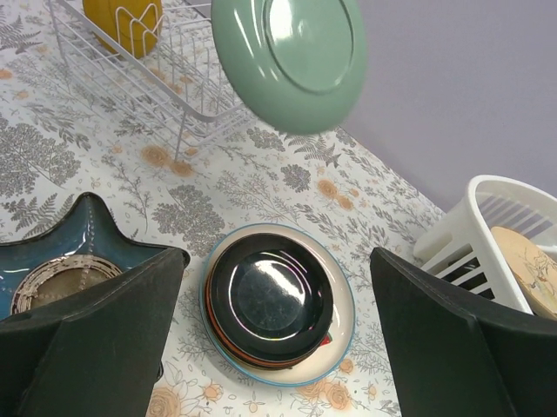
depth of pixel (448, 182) About 694 millimeters
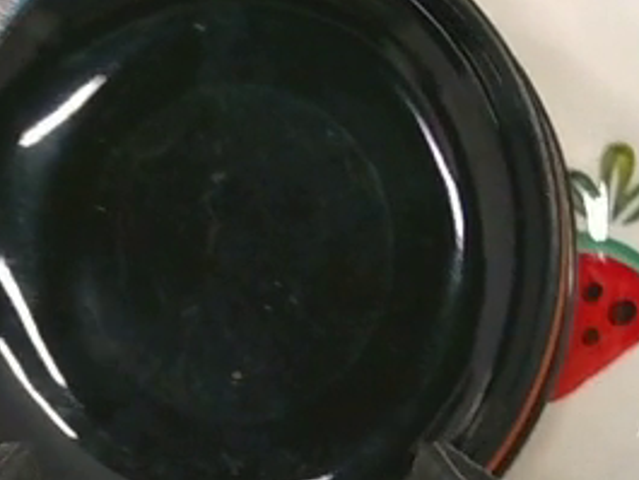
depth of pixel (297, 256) About 214 millimeters
